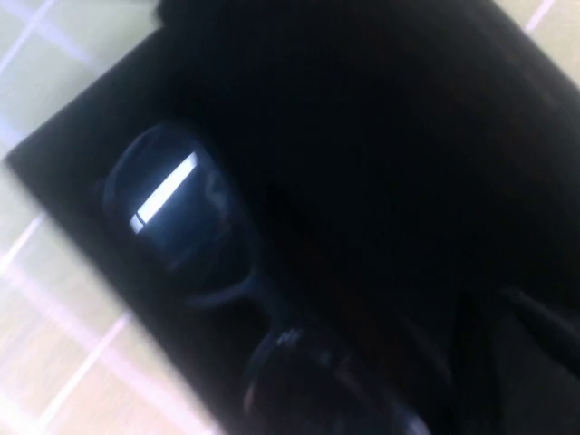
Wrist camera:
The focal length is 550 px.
the case @ (63,181) depth (from camera)	7.7in
the spot at (517,98) z distance from camera	7.3in
depth to the spot at (472,227)	7.3in
the spot at (24,172) depth from viewpoint	7.8in
depth to the spot at (517,44)	7.3in
